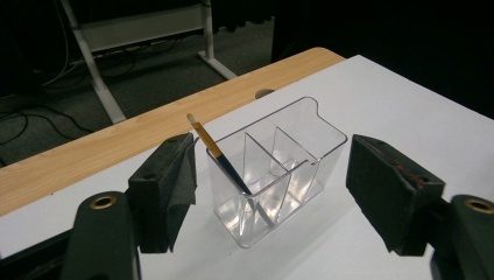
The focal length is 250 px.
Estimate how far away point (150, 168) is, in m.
0.074
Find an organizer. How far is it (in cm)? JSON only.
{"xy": [282, 152], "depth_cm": 26.7}
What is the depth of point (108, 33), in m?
1.413
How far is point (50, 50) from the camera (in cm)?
139.2
